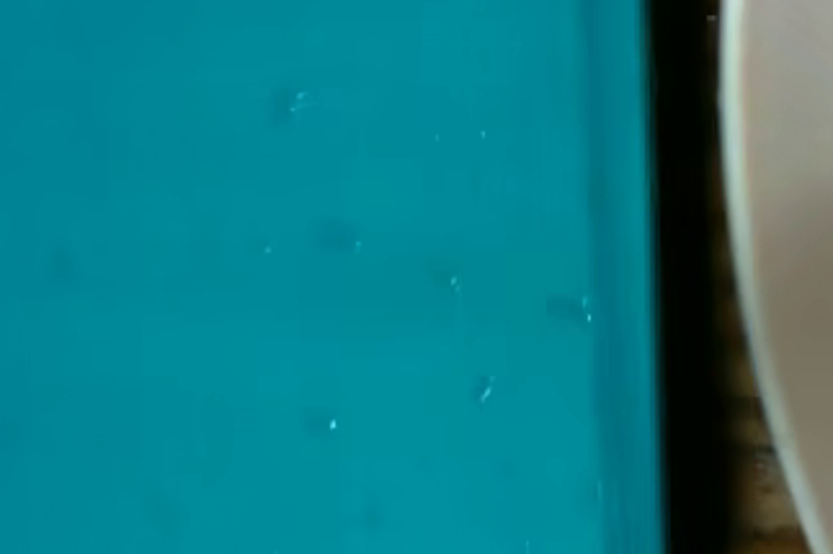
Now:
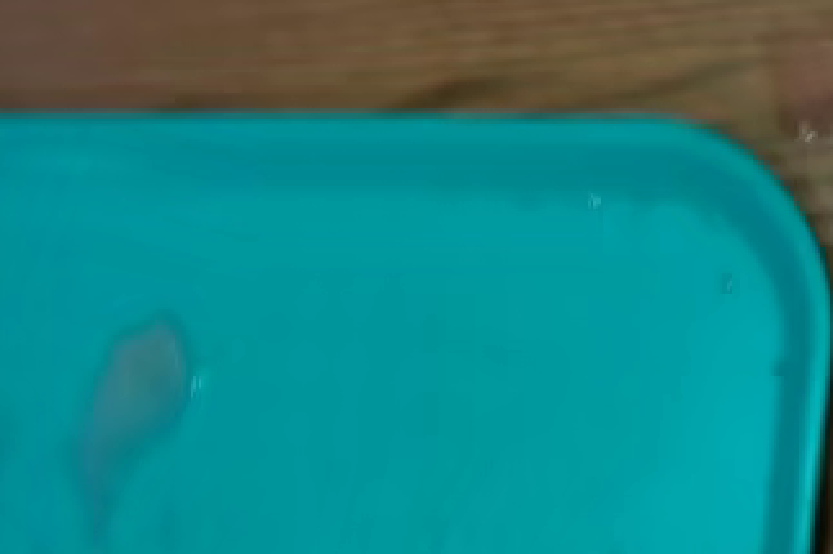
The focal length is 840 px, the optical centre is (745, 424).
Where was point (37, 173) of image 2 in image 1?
out of view
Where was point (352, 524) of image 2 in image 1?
out of view
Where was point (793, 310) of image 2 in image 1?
out of view
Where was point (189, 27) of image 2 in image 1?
out of view
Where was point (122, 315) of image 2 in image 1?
out of view
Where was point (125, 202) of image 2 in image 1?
out of view
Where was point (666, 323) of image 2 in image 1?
out of view
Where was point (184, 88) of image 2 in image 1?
out of view
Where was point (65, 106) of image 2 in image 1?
out of view
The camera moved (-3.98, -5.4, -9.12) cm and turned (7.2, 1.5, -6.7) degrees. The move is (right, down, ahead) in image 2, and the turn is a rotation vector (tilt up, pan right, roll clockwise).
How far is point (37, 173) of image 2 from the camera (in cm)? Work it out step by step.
Match in image 1: out of view, so can't triangulate
Depth ≈ 26.2 cm
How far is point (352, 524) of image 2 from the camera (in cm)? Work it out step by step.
Match in image 1: out of view, so can't triangulate
Depth ≈ 22.6 cm
